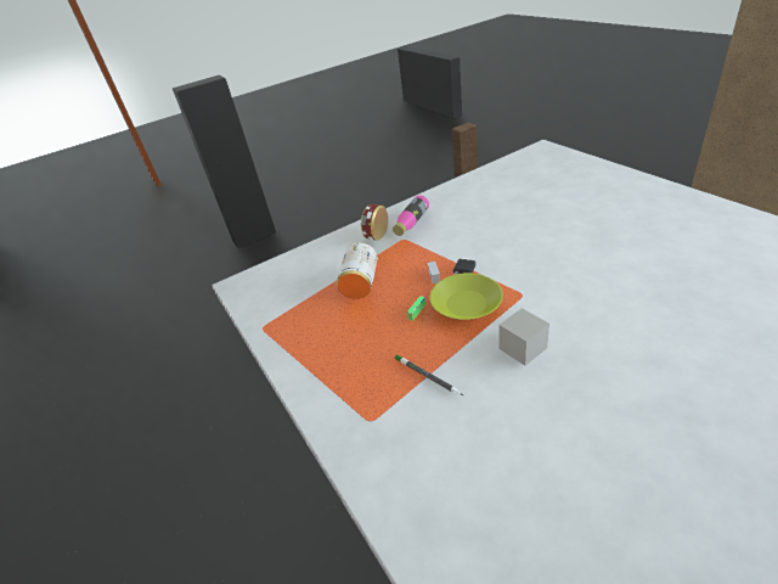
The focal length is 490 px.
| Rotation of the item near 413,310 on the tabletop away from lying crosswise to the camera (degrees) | 58° |
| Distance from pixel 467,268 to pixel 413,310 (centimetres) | 17cm |
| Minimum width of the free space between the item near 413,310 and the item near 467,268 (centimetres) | 10cm |
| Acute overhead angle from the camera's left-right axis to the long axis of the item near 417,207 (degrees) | 63° |
